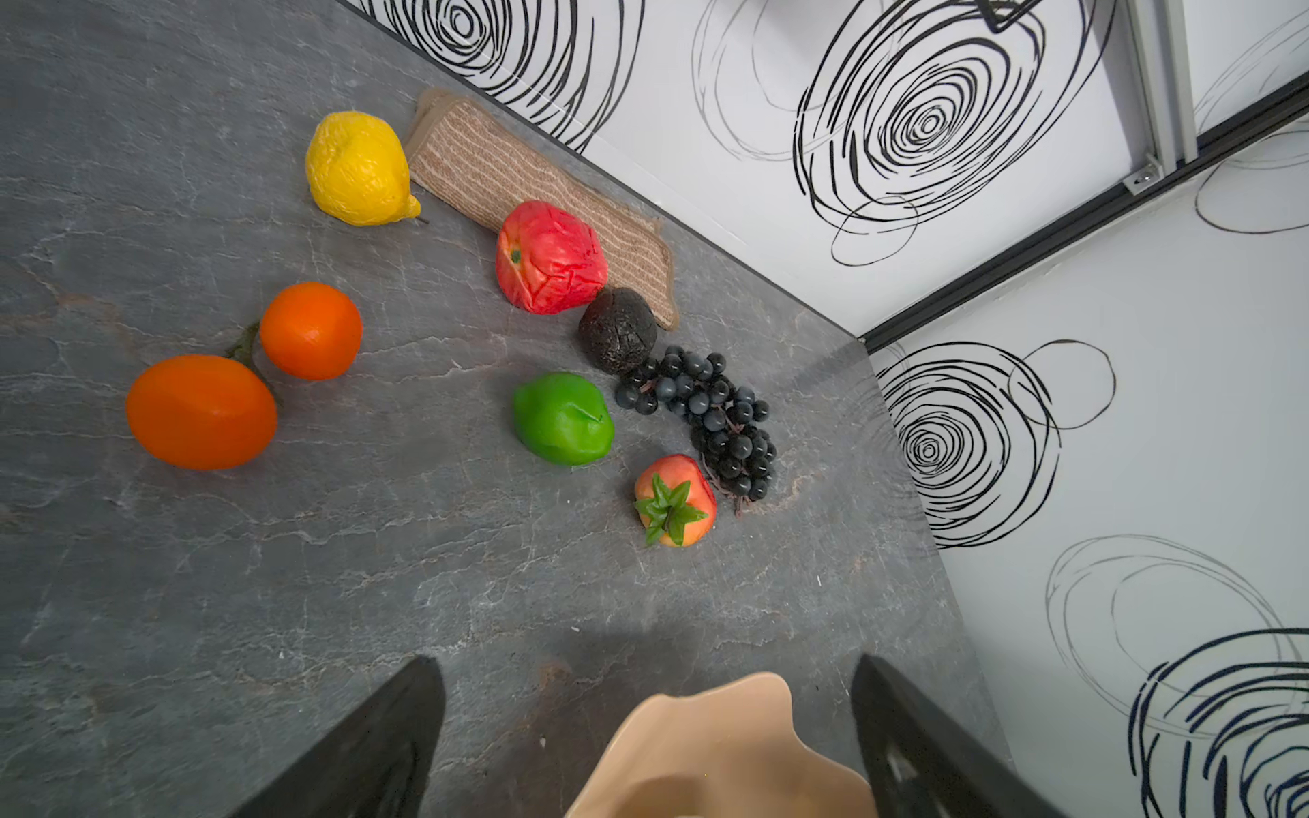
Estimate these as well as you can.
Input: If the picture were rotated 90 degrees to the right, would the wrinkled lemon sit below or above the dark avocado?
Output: Above.
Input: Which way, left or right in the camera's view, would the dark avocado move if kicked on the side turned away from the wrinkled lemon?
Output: Left.
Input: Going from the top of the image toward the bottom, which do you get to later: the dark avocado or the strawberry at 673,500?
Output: The strawberry.
